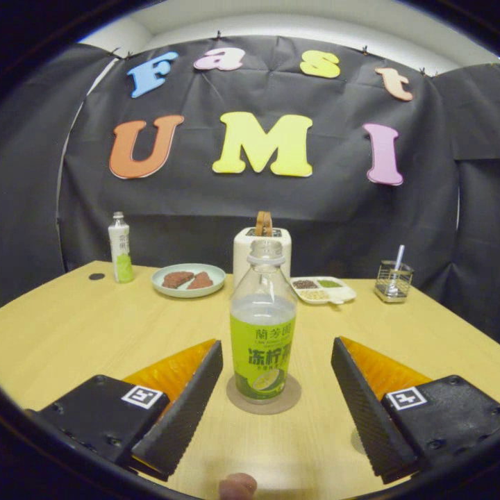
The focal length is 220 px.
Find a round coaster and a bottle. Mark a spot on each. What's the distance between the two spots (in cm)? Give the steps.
Round coaster: at (282, 403), depth ≈ 19.7 cm
Bottle: at (264, 297), depth ≈ 17.6 cm
Difference across the image ≈ 15.4 cm
Depth difference = 19.7 − 17.6 = 2.1 cm
Distance = √(difference across the image² + depth difference²) = √(15.4² + 2.1²) = 15.5 cm
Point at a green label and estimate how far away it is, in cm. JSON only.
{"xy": [260, 341], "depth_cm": 17.1}
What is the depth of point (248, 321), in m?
0.169
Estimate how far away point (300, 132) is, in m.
0.660
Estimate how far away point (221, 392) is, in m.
0.208
